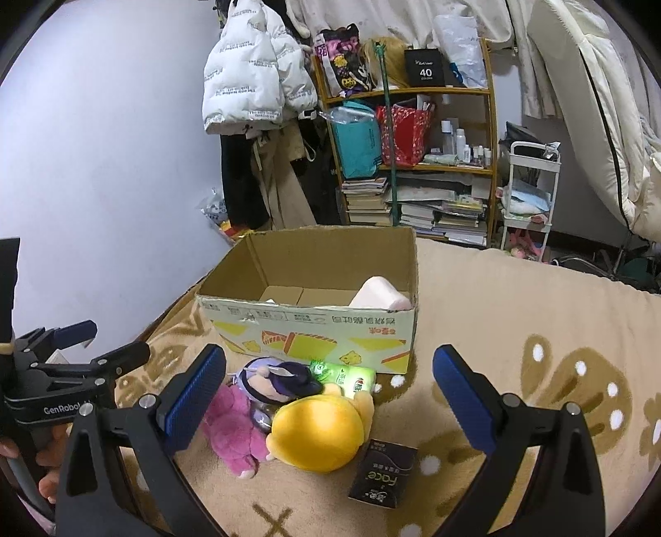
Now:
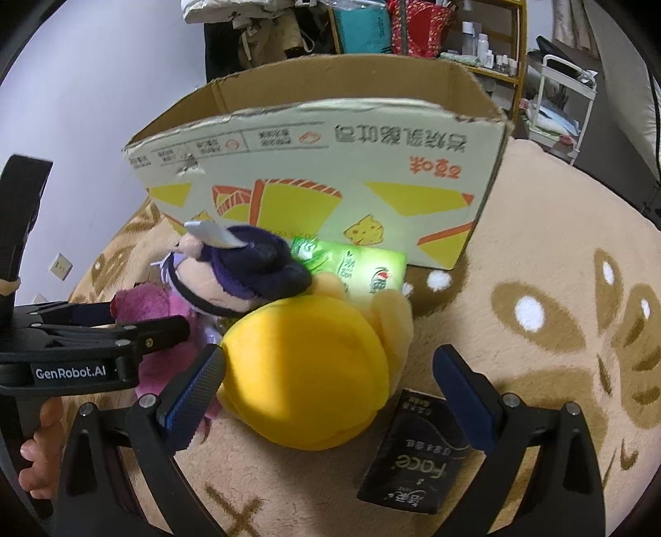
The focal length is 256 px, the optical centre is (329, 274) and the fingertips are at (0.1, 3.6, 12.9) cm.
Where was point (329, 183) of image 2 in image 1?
[330, 337]
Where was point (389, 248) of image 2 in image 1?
[364, 366]
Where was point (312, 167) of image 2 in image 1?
[321, 330]
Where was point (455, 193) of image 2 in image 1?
[395, 340]
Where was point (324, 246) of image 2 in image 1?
[328, 366]
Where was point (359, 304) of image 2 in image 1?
[348, 398]
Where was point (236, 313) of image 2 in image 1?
[280, 403]
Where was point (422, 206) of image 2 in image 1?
[379, 347]
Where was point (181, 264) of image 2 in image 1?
[251, 377]
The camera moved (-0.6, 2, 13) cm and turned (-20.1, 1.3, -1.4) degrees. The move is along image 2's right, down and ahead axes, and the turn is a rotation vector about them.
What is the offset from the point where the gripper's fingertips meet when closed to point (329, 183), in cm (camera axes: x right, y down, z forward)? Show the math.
Match in image 1: (330, 337)
Lens distortion: too large to triangulate
Depth by eye ≈ 12.5 cm
Right of the camera ≈ 0.0 cm
Down from the camera ≈ -4.7 cm
Offset = (right, down, depth) − fingertips = (0.0, -4.7, 12.5) − (0.1, 3.6, 12.9) = (-0.1, -8.3, -0.4) cm
Between the fingers? no
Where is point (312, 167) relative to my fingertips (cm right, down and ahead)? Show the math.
Match in image 1: (321, 330)
Lens distortion: too large to triangulate
Depth by eye ≈ 11.8 cm
Right of the camera ≈ -0.8 cm
Down from the camera ≈ -5.2 cm
Offset = (right, down, depth) − fingertips = (-0.8, -5.2, 11.8) − (0.1, 3.6, 12.9) = (-0.9, -8.8, -1.1) cm
Between the fingers? no
